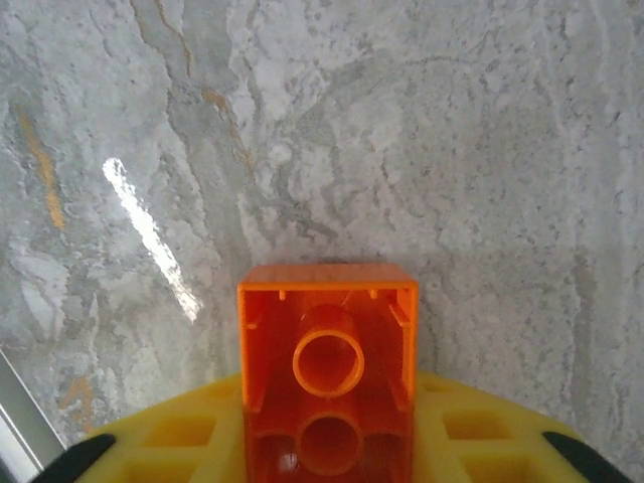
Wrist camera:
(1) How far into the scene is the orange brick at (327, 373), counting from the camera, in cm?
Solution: 7.5 centimetres
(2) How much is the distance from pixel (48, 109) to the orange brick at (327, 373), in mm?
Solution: 83 millimetres
